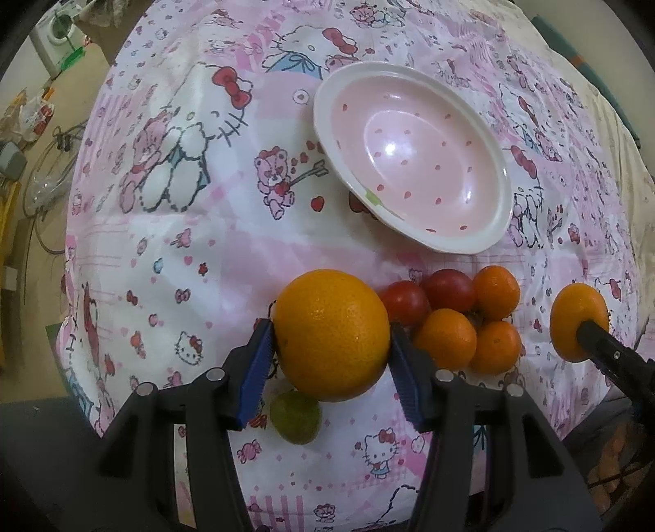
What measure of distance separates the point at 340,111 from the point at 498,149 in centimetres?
17.2

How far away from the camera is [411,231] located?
0.487ft

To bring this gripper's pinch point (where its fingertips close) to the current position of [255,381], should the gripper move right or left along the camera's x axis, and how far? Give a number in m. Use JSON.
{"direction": "left", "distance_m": 0.026}

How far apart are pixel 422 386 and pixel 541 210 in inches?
11.16

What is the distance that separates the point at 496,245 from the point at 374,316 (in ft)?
0.536

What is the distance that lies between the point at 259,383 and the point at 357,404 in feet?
0.270

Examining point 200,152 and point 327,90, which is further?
point 327,90

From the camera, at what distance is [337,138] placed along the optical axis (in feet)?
0.557

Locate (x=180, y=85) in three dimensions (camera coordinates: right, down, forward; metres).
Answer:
(-0.122, -0.146, 0.142)

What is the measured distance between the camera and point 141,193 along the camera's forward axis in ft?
0.416

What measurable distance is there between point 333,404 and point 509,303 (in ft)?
0.478

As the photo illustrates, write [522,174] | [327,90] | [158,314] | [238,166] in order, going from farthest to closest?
[522,174] → [327,90] → [238,166] → [158,314]

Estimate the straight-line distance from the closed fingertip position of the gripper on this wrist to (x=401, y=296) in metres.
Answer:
0.050

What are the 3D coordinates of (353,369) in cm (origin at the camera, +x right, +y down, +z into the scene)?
(1.0, 4.2, 9.3)

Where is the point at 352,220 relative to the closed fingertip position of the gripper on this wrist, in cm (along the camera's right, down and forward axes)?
(1.6, -6.3, 3.7)

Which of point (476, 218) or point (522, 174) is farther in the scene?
point (522, 174)

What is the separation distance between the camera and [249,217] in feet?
0.473

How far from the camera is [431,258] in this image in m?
0.178

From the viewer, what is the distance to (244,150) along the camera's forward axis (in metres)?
0.151

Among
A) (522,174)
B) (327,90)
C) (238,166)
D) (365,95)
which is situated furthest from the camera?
(522,174)

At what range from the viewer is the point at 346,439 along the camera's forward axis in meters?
0.129

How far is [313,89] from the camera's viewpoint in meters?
0.178

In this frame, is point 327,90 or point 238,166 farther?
point 327,90

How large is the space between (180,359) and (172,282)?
4.3 cm

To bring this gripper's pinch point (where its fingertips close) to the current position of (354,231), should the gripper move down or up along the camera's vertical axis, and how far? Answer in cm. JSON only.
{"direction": "up", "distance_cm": 5.6}

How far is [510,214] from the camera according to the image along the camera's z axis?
18.4 centimetres

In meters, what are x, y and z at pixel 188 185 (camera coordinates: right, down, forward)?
(-0.083, -0.045, 0.128)
